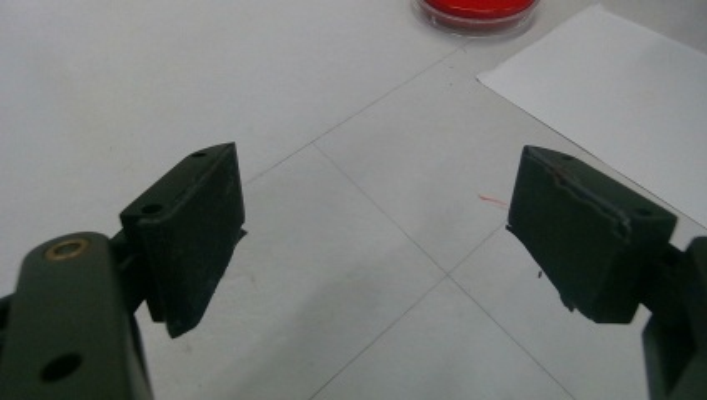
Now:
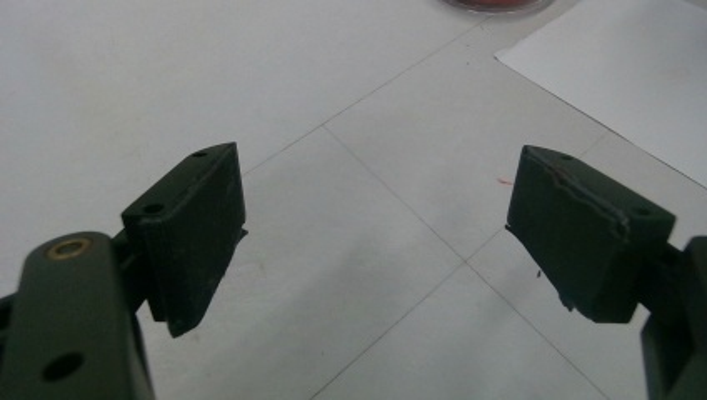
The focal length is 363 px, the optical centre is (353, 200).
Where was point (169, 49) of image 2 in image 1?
[163, 66]
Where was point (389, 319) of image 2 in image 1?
[375, 330]
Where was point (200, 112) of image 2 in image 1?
[194, 128]
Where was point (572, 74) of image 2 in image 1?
[549, 96]
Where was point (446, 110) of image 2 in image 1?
[430, 129]
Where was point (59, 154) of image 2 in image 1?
[53, 168]
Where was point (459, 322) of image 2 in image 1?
[441, 332]
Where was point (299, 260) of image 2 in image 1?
[289, 273]
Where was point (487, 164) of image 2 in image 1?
[469, 181]
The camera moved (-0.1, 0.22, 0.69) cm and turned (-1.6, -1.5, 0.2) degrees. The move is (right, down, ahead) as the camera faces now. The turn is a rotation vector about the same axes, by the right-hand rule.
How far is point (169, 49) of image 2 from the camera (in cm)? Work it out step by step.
Match in image 1: (163, 66)
Lens distortion: small
Corrected for the turn = (163, 66) rotated by (1.6, 1.5, -0.2) degrees = (173, 57)
Shift in y = 57 − 49 = 8 px, too small to triangulate
Depth by eye ≈ 21.5 cm
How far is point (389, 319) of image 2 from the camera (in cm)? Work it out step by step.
Match in image 1: (375, 330)
Lens distortion: small
Corrected for the turn = (375, 330) rotated by (1.6, 1.5, -0.2) degrees = (385, 319)
Shift in x = 385 − 389 = -4 px, too small to triangulate
Depth by eye ≈ 12.8 cm
